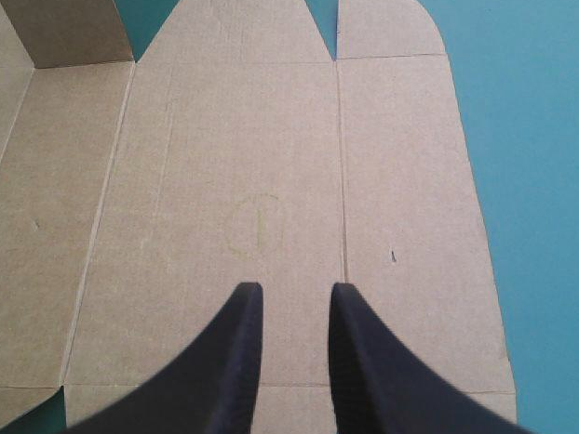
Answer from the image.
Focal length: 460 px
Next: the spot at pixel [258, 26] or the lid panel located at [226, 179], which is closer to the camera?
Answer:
the lid panel located at [226, 179]
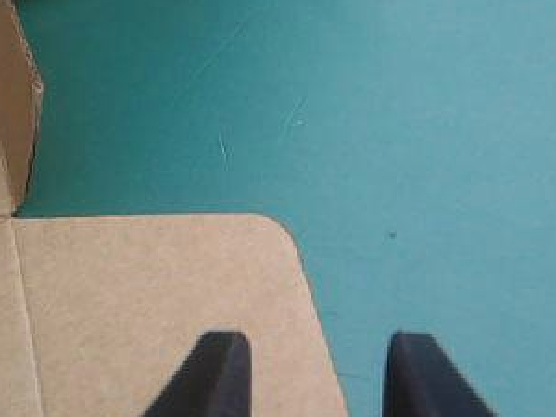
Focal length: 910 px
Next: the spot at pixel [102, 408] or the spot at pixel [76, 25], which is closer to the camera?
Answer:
the spot at pixel [102, 408]
